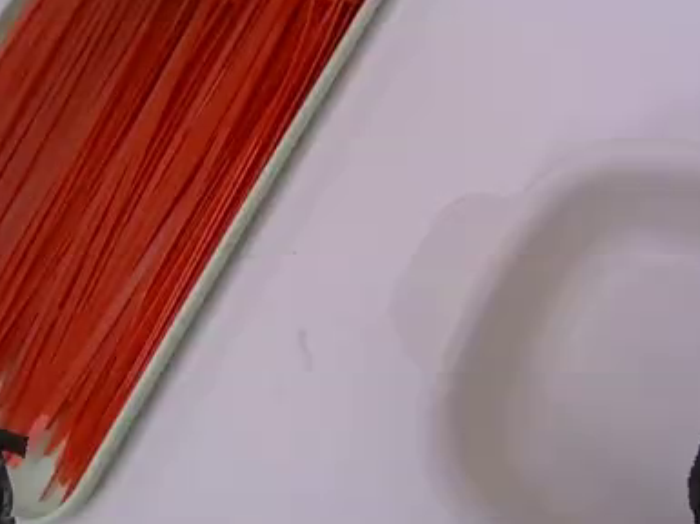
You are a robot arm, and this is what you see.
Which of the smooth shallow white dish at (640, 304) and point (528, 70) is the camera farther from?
point (528, 70)
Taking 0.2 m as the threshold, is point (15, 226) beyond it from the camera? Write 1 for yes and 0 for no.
1
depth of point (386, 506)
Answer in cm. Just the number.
27.2
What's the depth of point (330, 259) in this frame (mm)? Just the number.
315
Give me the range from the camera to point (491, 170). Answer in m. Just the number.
0.297
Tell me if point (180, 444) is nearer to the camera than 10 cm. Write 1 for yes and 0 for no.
0
